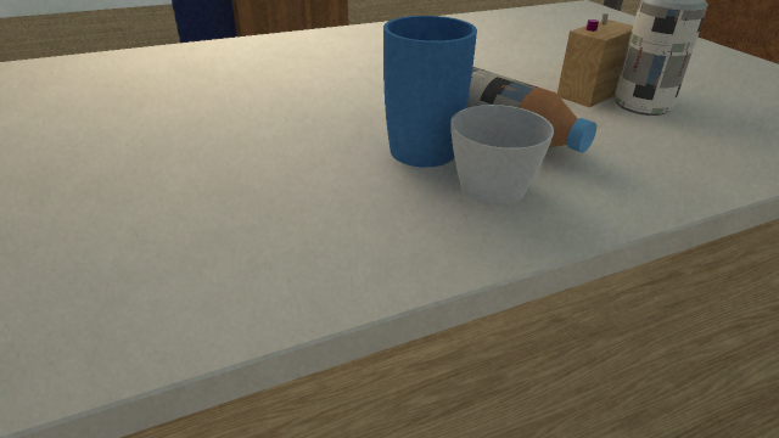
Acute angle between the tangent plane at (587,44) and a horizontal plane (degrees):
90
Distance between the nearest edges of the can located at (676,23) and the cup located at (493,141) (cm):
20.8
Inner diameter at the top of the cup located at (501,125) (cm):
8.1
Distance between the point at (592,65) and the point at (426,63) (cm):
26.2
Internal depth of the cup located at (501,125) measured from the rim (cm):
5.8
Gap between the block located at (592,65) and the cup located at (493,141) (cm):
19.0
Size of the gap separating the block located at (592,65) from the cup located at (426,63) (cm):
18.6
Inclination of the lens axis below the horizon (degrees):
35
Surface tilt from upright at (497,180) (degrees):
14
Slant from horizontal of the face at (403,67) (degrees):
89
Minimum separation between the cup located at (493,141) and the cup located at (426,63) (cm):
0.9
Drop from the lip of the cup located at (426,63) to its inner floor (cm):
11.6
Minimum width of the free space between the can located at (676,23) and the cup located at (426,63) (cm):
22.1
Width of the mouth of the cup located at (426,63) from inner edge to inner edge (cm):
7.4
